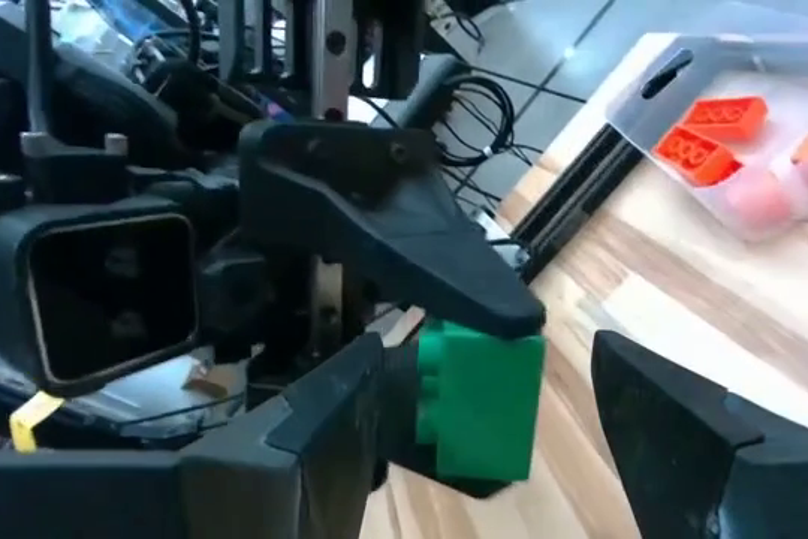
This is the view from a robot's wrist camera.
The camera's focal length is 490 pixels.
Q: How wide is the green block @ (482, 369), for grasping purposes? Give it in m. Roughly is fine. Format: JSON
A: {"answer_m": 0.02}
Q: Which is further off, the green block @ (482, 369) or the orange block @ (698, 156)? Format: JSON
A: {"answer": "orange block"}
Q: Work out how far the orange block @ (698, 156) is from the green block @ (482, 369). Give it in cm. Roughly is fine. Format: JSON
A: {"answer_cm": 40}
